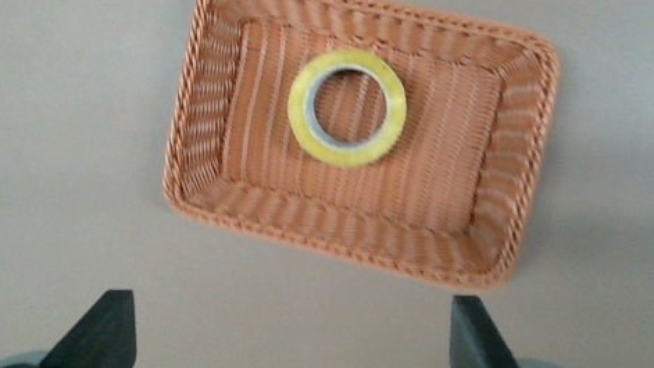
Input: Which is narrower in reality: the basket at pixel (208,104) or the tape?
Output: The tape
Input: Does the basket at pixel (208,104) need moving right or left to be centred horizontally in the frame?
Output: Right
